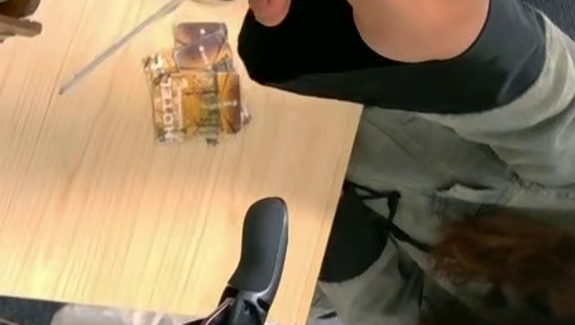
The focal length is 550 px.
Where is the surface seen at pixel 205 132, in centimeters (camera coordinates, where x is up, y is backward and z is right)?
(2.4, -46.4, -6.8)

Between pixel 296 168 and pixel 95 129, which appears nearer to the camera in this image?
pixel 95 129

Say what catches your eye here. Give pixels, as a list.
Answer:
- card [163, 8]

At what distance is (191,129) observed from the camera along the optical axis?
455mm

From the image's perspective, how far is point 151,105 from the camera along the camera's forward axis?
1.414ft

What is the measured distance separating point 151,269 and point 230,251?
0.08 m

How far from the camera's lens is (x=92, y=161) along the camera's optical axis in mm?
399

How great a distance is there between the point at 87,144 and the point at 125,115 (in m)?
0.04

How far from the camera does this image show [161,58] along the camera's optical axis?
1.422ft

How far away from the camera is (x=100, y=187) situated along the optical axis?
1.325 feet

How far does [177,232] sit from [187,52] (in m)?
0.14

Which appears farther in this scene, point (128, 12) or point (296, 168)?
point (296, 168)

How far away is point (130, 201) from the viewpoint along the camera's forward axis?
0.42 metres

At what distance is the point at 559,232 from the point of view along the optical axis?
1.827ft

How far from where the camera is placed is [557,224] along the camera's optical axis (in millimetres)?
560

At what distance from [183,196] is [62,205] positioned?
101 millimetres

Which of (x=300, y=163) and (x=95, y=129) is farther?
(x=300, y=163)

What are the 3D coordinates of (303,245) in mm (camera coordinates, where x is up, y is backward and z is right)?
(-88, -568, 18)
